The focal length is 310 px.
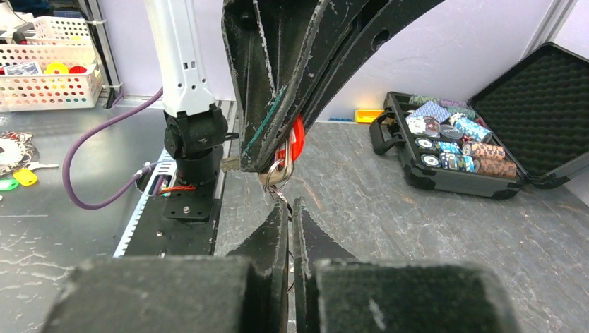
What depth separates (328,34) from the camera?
0.11 meters

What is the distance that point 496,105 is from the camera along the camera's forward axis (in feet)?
2.38

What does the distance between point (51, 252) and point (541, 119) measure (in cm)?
87.3

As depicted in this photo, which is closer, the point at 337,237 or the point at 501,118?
the point at 337,237

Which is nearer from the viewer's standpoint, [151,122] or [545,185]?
[545,185]

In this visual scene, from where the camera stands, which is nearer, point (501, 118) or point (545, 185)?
point (545, 185)

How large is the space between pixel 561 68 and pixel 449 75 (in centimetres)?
22.0

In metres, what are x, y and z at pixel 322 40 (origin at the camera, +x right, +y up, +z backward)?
(0.010, 0.046, -0.112)

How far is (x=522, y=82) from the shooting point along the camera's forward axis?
69.6 cm

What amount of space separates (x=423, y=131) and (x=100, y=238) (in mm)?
615

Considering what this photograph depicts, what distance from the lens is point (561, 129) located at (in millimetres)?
564

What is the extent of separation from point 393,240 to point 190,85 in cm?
37.8

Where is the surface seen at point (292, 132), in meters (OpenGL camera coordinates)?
(-0.001, 0.015, -0.132)

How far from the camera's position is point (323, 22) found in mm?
108

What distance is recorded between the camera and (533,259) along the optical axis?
473 mm

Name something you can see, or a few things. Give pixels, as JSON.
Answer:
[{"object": "thin silver ring", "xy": [279, 178]}]

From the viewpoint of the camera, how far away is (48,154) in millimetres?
560

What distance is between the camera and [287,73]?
0.13 metres
